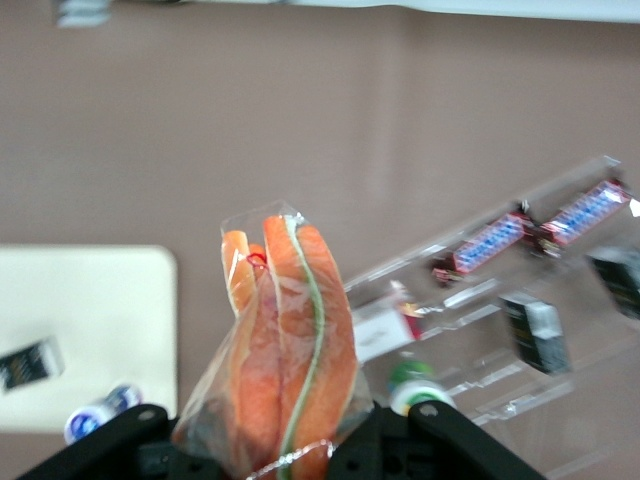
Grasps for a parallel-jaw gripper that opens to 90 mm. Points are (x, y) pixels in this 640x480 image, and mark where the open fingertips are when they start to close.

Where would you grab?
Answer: [[534, 289], [535, 373]]

